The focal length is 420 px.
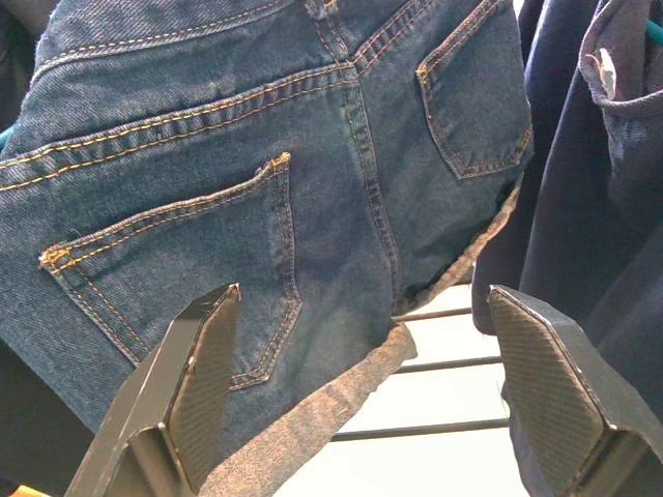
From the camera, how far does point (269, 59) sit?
20.1 cm

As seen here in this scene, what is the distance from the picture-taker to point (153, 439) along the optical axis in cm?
6.5

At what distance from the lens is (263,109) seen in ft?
0.667

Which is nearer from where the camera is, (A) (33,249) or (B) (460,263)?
(A) (33,249)

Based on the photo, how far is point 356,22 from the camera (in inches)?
9.22

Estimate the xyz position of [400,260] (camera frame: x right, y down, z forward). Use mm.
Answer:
(52, 14, 323)

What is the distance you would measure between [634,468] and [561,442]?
0.040 ft

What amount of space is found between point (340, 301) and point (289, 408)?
7.5 cm

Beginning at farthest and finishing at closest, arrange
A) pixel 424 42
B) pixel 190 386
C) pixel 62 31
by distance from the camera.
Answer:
pixel 424 42 → pixel 62 31 → pixel 190 386

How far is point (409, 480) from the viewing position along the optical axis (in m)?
0.714

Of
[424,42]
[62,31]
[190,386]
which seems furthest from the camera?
[424,42]

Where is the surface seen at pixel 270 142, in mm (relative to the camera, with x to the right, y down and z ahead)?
(-31, -50, 214)

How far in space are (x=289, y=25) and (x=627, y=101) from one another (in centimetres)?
18.2

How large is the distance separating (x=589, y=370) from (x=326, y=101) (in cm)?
19.1

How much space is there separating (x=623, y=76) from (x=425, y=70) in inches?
4.33

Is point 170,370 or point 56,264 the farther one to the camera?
point 56,264

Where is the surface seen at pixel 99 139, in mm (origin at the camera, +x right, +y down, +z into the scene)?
(-87, -39, 159)

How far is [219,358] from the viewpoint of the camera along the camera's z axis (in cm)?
9.1

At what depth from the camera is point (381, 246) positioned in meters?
0.299

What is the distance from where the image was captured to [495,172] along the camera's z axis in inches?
13.37

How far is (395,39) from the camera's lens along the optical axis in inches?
9.98

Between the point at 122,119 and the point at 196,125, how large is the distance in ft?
0.095
